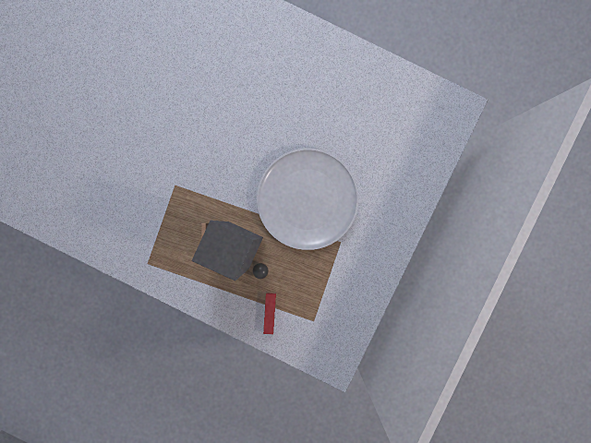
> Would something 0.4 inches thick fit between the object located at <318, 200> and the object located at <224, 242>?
Yep
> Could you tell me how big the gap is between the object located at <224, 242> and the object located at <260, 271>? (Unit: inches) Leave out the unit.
0.4
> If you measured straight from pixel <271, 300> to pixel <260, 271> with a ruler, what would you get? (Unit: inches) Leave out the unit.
3.2
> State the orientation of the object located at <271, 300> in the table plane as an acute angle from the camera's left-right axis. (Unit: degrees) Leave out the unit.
86
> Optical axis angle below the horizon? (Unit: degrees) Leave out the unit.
89
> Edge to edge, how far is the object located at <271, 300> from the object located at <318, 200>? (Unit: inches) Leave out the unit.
5.0
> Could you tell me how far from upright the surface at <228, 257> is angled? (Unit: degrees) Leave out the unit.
90
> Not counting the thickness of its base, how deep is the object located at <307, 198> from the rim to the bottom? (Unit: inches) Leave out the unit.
0.7
